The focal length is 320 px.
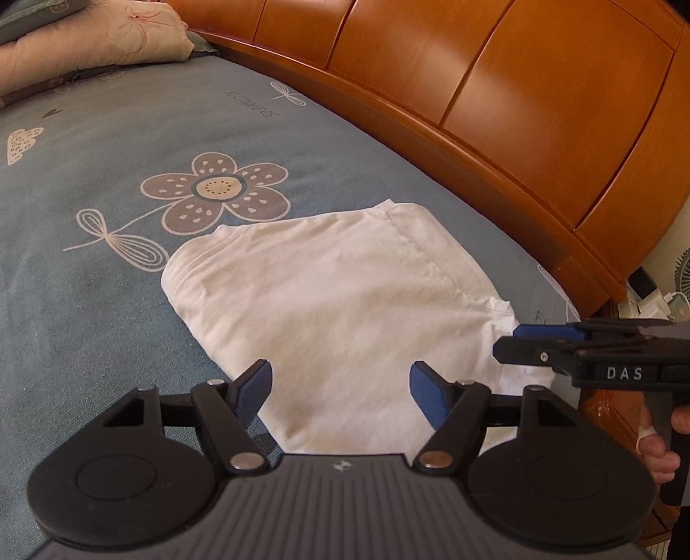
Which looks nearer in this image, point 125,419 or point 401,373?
point 125,419

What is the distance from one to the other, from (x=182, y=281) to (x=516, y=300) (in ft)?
1.111

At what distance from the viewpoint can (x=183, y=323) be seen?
0.665ft

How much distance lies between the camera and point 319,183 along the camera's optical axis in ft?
1.161

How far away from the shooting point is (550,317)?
33.8cm

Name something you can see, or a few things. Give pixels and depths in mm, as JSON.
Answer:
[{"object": "white garment", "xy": [345, 309], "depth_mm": 222}, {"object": "curved wooden headboard", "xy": [496, 107], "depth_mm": 370}, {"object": "blue-green bedspread", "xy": [86, 180], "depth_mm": 253}]

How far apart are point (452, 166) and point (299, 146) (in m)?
0.230

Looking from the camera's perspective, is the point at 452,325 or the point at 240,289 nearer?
the point at 240,289

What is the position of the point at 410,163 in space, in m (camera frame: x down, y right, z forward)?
(-0.207, 0.112, 0.486)

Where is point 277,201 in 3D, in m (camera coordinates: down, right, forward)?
(-0.090, -0.066, 0.313)

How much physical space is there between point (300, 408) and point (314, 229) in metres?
0.158

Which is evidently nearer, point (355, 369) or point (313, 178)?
point (355, 369)

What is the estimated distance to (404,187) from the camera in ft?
1.346

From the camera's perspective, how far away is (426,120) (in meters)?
0.447

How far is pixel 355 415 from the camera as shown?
17.7 cm

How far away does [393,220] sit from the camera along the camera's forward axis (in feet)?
1.010

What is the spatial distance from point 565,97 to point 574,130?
50mm

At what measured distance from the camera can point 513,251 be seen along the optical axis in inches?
15.86
